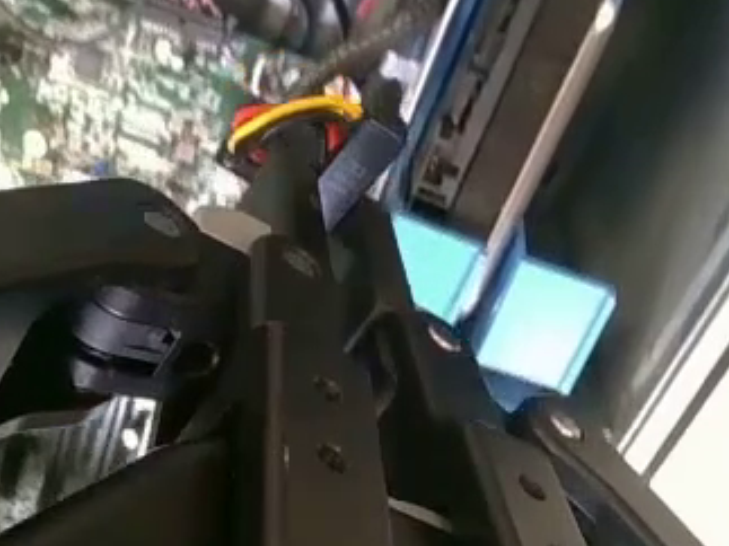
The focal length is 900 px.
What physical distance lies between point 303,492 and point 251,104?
25.6 cm

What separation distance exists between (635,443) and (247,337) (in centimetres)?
11.7

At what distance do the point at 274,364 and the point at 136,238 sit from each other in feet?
0.08

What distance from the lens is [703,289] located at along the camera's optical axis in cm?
19.0

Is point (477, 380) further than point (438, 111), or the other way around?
point (438, 111)

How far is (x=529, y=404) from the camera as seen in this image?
11.8cm

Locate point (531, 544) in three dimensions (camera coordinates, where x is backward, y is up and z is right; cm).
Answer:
(-8.5, -2.5, 1.5)

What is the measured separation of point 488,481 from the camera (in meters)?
0.09

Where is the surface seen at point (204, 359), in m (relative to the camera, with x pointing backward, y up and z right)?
(-0.111, -0.011, -0.020)

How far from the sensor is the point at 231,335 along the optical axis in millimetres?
110

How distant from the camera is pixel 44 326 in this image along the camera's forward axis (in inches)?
3.91

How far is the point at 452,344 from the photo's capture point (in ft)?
0.40

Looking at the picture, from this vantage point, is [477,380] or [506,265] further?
[506,265]

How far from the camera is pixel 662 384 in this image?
186 millimetres

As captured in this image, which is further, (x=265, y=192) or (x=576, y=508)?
(x=265, y=192)

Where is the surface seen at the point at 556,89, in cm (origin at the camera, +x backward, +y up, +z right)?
(-17.3, 3.5, 3.6)

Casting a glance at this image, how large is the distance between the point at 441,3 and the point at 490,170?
0.04 m

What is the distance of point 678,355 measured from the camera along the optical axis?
0.19 meters

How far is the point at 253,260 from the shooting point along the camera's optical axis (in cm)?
11.3

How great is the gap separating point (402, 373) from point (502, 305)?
8.0 cm

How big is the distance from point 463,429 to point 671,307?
0.11m

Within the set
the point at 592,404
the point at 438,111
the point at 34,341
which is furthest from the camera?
the point at 592,404

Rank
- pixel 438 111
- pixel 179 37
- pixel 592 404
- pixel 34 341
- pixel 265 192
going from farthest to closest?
pixel 179 37 > pixel 592 404 > pixel 438 111 > pixel 265 192 > pixel 34 341
